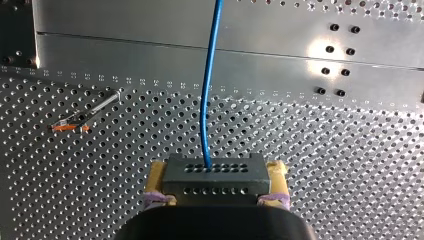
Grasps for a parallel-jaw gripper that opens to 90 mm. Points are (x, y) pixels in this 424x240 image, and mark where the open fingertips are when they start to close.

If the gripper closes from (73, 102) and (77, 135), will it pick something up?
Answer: Yes

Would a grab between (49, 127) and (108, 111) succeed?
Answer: Yes

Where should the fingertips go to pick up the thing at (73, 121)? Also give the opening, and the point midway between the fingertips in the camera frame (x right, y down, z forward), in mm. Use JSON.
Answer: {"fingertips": [[44, 120], [115, 120]], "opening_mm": 76, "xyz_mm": [-145, -9, 328]}

